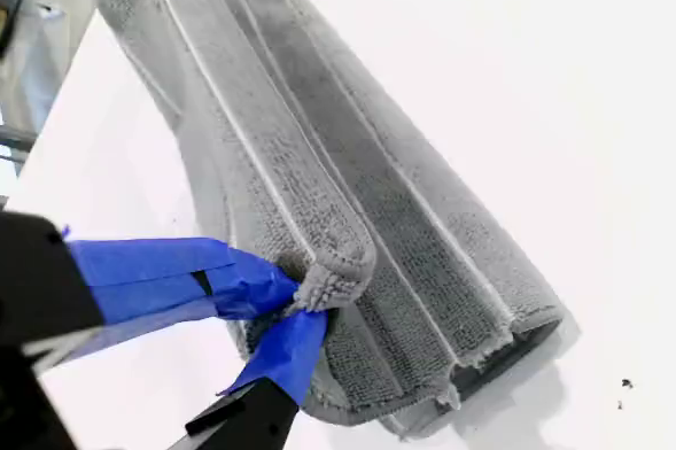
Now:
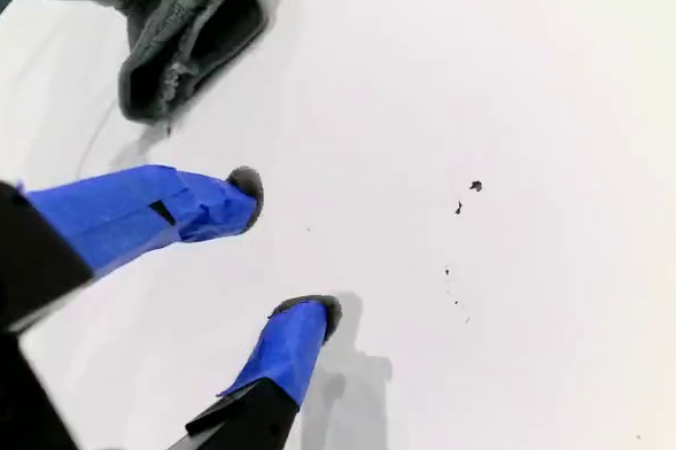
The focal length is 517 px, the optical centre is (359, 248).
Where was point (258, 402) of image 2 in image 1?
on the gripper
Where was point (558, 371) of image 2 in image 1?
out of view
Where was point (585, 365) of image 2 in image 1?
out of view
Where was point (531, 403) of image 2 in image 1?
out of view
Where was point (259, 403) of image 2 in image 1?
on the gripper
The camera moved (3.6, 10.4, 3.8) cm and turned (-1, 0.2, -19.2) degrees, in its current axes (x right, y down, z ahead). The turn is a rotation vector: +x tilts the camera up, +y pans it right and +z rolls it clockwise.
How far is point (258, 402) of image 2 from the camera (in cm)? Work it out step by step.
Same point in image 1: it moves with the camera, so can't triangulate
Depth by eye ≈ 9.7 cm
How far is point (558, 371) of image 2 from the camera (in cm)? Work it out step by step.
Same point in image 1: out of view, so can't triangulate
Depth by eye ≈ 13.6 cm
